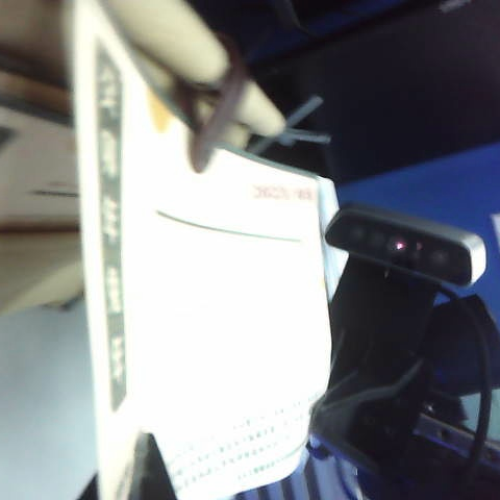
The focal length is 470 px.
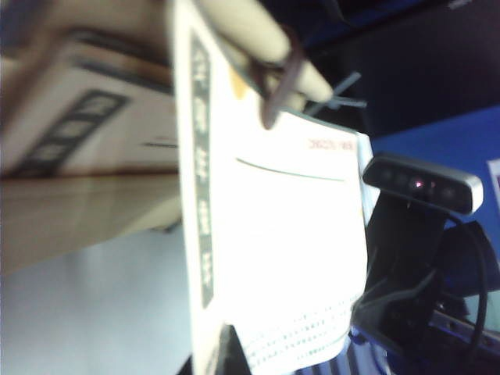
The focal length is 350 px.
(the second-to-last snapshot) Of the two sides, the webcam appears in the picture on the right.
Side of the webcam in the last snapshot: right.
